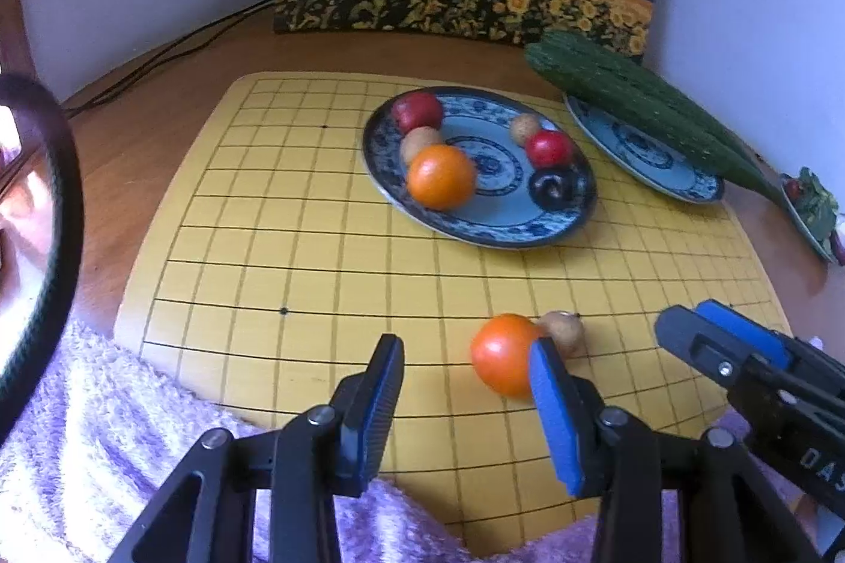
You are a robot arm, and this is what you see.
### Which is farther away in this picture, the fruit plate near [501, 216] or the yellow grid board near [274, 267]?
When the fruit plate near [501, 216] and the yellow grid board near [274, 267] are compared by camera distance, the farther is the fruit plate.

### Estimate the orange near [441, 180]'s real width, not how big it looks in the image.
The estimated width of the orange near [441, 180] is 33 millimeters.

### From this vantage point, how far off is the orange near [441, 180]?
Looking through the camera, the orange near [441, 180] is about 174 millimeters away.

